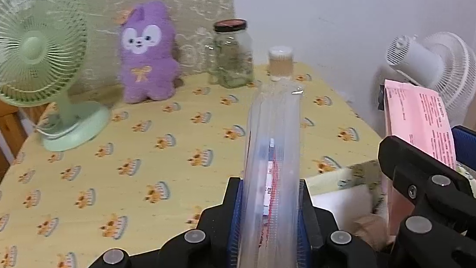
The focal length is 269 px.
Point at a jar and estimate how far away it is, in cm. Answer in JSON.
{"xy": [232, 56], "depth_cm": 54.7}
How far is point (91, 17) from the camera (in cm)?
51.2
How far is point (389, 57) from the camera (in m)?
0.649
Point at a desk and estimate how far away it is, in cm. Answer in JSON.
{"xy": [130, 160], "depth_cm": 38.2}
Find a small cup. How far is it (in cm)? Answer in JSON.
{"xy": [281, 62], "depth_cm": 57.9}
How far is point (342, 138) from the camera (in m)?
0.409
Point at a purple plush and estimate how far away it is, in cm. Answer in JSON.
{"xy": [148, 56], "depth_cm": 50.8}
